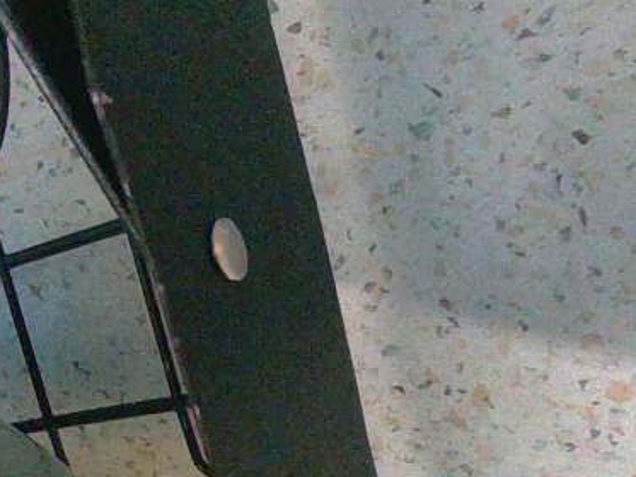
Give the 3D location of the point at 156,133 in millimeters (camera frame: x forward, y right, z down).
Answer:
(76, -18, -12)

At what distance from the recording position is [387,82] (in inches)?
5.09

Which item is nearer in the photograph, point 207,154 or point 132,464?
point 207,154

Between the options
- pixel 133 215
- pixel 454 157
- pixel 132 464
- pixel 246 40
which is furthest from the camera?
pixel 132 464

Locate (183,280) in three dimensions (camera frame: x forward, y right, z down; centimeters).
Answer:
(7.4, -1.5, 0.5)

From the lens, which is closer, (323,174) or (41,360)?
(323,174)

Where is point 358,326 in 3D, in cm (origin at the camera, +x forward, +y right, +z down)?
(13.6, 0.8, 1.8)

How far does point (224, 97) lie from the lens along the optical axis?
9.2 centimetres

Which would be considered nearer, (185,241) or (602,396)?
(185,241)

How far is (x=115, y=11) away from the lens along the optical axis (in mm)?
74

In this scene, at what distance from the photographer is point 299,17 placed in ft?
0.441

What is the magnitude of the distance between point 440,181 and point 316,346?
0.142 ft

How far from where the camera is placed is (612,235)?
11.7 centimetres

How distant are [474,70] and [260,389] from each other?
0.236ft

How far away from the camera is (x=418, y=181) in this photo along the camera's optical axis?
0.129 meters

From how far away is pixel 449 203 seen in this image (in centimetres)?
12.7

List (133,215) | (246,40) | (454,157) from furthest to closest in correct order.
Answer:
(454,157) → (246,40) → (133,215)

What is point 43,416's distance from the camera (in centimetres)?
17.3

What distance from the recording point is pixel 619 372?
0.389 feet

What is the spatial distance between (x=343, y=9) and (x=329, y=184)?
3.3 cm

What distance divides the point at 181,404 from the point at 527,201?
0.090 metres

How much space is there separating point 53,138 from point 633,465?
0.143 meters

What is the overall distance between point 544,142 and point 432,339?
1.64 inches
